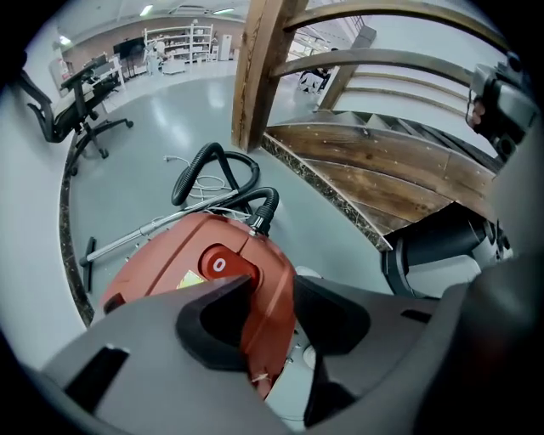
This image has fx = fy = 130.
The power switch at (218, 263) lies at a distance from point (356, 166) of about 70 cm.
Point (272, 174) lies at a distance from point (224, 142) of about 41 cm.
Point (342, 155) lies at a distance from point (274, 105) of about 133 cm.
